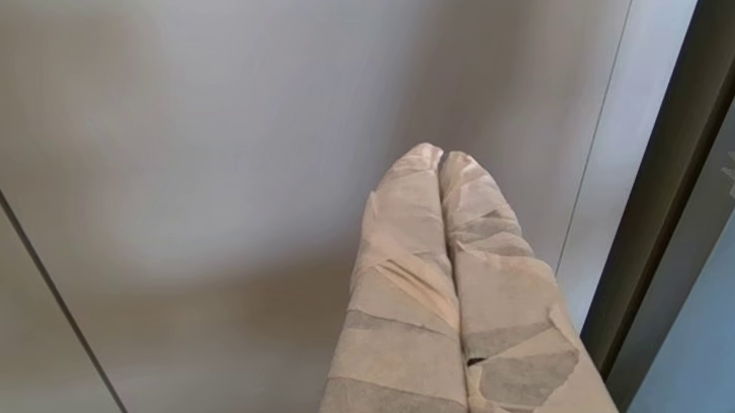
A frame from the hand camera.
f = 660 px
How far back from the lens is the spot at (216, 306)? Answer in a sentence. The spot at (216, 306) is at a depth of 53.0 cm.
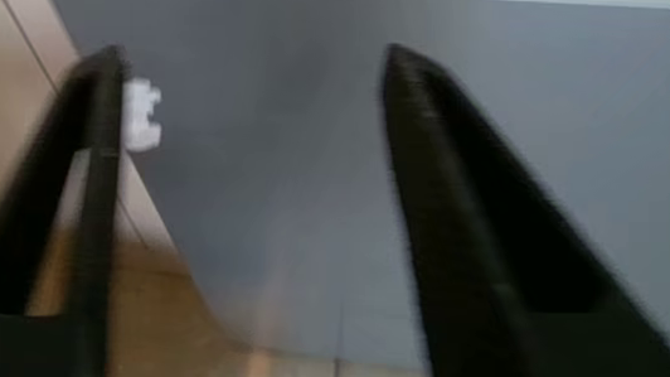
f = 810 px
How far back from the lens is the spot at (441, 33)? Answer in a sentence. The spot at (441, 33) is at a depth of 35.0 cm.
